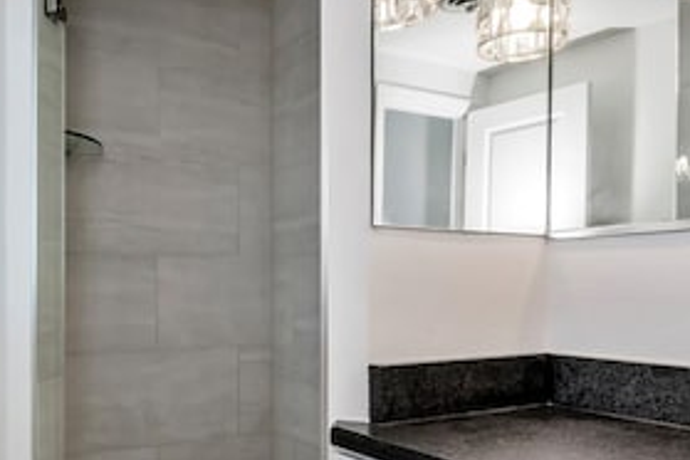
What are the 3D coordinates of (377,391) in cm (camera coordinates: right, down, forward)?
(5, 32, 120)

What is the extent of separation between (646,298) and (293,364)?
1.00 metres

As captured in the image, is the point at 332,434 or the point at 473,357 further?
the point at 473,357

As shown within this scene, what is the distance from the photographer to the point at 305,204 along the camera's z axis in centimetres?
198

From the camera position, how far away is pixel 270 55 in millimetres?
2194

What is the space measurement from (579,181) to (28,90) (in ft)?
4.18

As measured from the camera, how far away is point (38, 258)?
1306mm

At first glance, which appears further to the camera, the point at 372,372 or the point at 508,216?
the point at 508,216

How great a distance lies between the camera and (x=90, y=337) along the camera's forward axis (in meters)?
1.71

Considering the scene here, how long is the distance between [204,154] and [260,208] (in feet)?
0.93

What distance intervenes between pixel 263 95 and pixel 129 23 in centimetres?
53

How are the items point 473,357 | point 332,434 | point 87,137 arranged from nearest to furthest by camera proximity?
point 332,434
point 473,357
point 87,137

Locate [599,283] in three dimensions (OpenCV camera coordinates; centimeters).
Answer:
(51, 12, 147)

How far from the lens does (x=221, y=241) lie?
2006mm

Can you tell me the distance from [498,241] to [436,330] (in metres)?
0.26

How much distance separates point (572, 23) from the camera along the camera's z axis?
149cm

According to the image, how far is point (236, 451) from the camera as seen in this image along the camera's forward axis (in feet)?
6.49

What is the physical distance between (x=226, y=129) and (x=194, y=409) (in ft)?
3.15

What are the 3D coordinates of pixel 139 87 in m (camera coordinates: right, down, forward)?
(-0.67, -0.46, 1.86)

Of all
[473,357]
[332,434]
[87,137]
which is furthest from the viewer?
[87,137]

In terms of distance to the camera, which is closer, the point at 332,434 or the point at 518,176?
the point at 332,434

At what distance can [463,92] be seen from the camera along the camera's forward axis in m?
1.46

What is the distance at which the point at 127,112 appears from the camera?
6.01 ft
